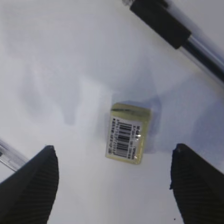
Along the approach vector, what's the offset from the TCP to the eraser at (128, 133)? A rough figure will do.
1 cm from the fingertips.
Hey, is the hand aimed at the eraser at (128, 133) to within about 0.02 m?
yep
